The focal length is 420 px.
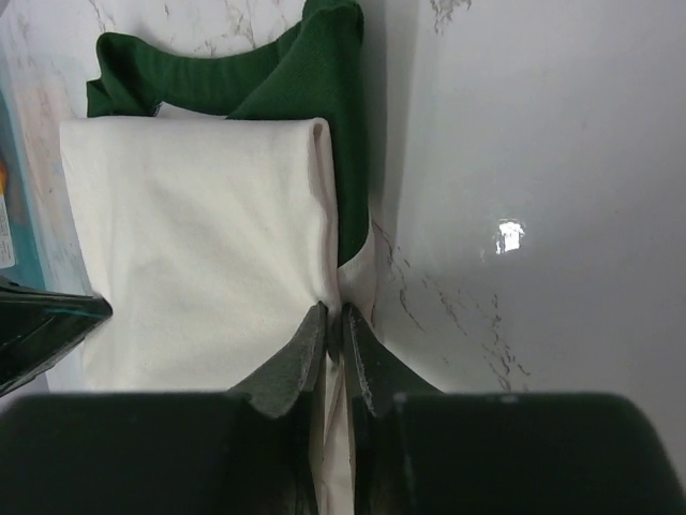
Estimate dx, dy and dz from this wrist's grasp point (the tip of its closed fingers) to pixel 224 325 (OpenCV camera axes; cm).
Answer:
(-5.1, 1.0, 4.1)

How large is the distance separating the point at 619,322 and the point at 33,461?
11.0cm

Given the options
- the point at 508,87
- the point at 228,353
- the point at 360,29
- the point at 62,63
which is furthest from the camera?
the point at 62,63

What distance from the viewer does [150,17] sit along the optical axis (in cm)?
21.5

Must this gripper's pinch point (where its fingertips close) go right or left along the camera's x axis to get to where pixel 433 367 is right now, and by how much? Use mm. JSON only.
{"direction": "right", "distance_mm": 32}

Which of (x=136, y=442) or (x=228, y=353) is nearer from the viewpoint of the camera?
(x=136, y=442)

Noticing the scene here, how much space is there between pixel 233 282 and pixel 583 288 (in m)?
0.13

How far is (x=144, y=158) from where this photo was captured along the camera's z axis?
205 mm

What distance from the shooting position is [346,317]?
0.447 ft

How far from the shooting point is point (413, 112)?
0.403 feet

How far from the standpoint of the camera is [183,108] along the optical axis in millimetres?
209

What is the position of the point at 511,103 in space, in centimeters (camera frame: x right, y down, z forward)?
(4.2, -3.9, 10.4)

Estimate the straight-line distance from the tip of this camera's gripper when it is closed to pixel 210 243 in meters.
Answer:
0.07

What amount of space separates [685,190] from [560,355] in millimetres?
48

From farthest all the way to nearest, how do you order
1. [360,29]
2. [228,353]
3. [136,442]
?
[228,353], [360,29], [136,442]

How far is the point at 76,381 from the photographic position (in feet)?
1.65

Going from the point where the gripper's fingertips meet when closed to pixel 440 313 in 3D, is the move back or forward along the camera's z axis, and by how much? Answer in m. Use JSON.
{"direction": "back", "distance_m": 0.018}

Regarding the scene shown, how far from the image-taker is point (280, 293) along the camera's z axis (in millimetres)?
161

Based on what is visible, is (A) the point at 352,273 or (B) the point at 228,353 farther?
(B) the point at 228,353

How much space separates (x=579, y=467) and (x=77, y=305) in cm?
32.7

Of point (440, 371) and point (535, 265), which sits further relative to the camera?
point (440, 371)

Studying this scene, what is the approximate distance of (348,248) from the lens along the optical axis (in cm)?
14.0

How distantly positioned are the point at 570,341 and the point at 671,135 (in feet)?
0.17

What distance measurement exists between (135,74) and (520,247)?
0.703 ft

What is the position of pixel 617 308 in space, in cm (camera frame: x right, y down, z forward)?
(6.5, 1.2, 9.7)

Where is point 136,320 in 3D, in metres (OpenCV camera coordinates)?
(-0.121, 0.036, 0.247)

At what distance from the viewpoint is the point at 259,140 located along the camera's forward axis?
0.486 feet
